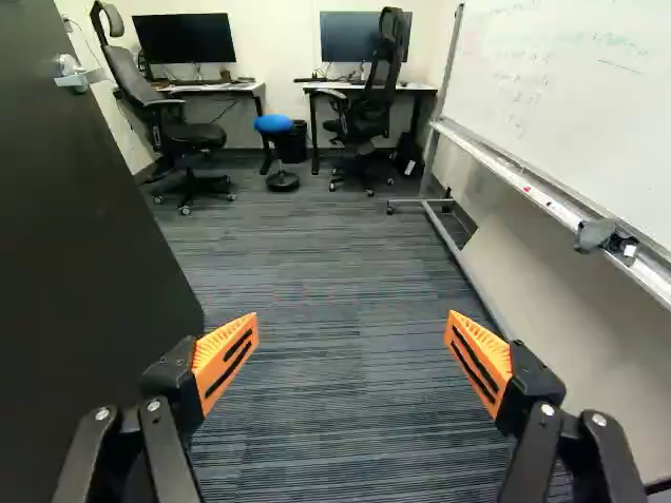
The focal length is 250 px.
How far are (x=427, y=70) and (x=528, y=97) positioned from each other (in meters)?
2.234

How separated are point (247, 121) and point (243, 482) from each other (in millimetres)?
3183

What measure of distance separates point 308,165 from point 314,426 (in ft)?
8.593

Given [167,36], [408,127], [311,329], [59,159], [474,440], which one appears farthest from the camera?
[408,127]

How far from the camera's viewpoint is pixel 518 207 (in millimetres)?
1155

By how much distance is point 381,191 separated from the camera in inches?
94.25

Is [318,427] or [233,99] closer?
[318,427]

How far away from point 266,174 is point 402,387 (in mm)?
2414

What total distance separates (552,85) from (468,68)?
66.6 cm

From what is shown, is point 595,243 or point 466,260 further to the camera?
point 466,260

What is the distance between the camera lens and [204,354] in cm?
13.2

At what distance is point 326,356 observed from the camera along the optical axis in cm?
108.2

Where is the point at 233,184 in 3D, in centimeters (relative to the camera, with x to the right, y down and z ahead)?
(-99.4, -66.2, 252.6)

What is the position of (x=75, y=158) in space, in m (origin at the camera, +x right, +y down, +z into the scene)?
(-0.597, -0.213, 0.594)

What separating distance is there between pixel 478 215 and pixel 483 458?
141.5 cm

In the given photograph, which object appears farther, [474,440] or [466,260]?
[466,260]

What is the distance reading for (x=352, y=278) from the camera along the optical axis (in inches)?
57.68

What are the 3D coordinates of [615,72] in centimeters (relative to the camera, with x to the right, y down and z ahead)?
(72.3, -46.5, 60.5)

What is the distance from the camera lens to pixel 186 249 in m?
1.699

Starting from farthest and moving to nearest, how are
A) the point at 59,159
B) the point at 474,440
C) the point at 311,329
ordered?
the point at 311,329, the point at 474,440, the point at 59,159

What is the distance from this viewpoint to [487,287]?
1.310 m

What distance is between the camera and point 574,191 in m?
0.721

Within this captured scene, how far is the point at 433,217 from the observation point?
178.1cm
